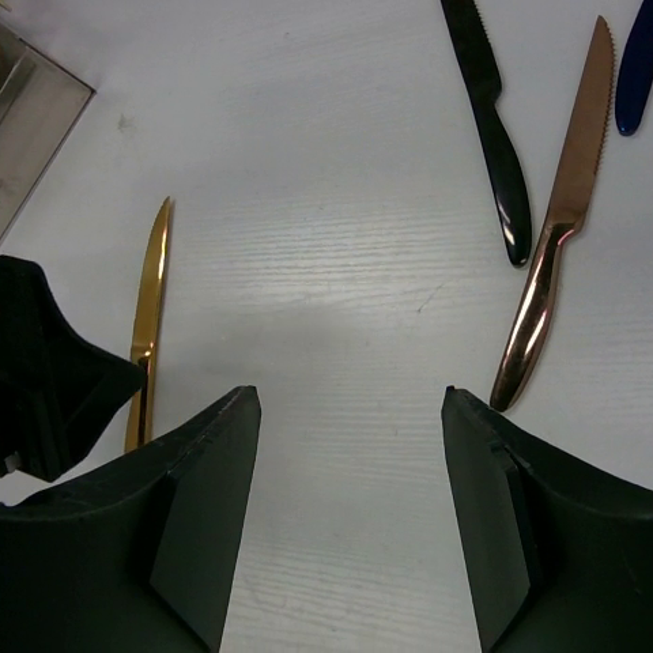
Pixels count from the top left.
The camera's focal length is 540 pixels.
> If a grasp were aimed at the exact centre of this view, on which side of the copper knife at column 587, row 132 would the gripper close, right or left?
A) right
B) left
B
> Sweeping the adjacent black knife at column 475, row 55 away from the copper knife at column 587, row 132 means moving it which way in the image, right or left?
A) left
B) right
A
> Starting from the centre of the picture, which direction leads away from the adjacent black knife at column 475, row 55, left or right?
A) right
B) left
B
